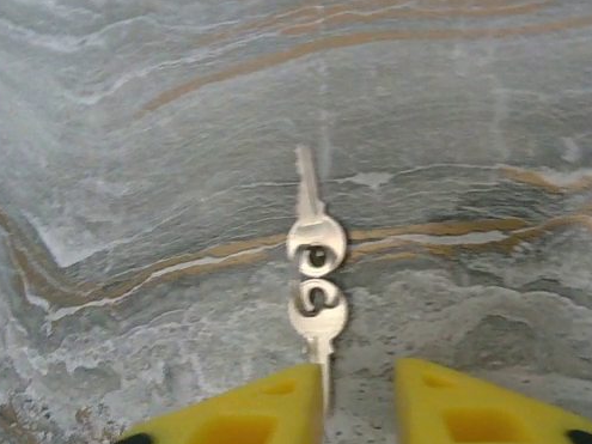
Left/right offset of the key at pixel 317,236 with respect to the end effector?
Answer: left by 0.009 metres
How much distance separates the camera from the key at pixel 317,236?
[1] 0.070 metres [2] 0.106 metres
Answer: 2
